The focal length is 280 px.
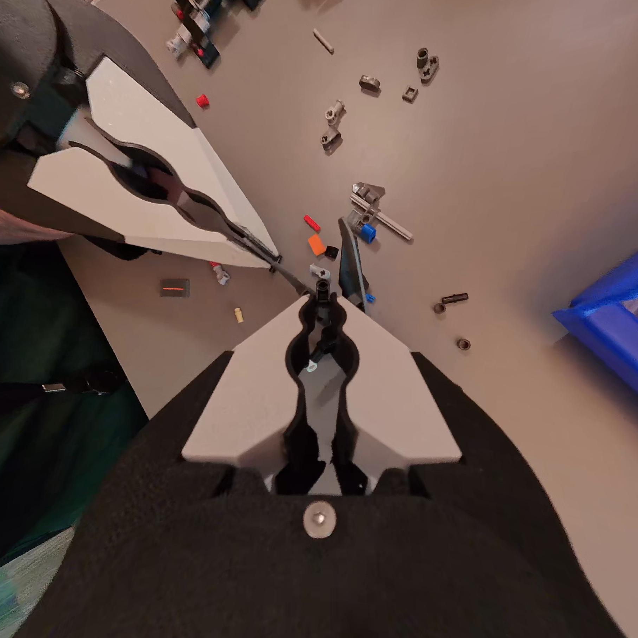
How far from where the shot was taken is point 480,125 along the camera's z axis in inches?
7.40

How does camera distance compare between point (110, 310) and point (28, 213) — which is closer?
point (28, 213)

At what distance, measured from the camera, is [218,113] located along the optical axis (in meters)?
0.25

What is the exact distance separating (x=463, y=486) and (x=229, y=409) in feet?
0.18

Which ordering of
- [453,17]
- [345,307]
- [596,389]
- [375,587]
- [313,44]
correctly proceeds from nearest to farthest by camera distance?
1. [375,587]
2. [345,307]
3. [596,389]
4. [453,17]
5. [313,44]

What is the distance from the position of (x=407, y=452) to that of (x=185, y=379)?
254 mm

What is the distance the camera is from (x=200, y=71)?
260 millimetres

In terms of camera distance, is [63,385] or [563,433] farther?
[63,385]

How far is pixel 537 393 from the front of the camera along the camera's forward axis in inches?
7.00

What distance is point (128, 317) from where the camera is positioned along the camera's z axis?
0.956 ft

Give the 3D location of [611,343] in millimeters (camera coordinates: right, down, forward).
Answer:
(133, 12, 126)

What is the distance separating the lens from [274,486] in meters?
0.23

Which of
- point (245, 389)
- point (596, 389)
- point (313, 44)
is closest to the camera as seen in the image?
point (245, 389)

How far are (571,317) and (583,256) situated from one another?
62 mm

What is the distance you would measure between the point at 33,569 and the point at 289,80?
262.8cm

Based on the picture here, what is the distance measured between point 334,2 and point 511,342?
0.925 ft

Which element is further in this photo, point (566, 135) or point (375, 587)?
point (566, 135)

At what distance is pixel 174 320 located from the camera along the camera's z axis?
27.2 cm

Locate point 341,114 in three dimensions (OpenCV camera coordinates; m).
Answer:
(0.017, -0.155, 0.218)

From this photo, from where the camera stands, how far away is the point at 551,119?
0.17m

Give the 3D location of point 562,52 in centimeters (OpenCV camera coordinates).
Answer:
(14.7, -16.2, 17.3)

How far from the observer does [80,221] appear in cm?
12.4

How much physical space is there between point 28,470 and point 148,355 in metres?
0.15
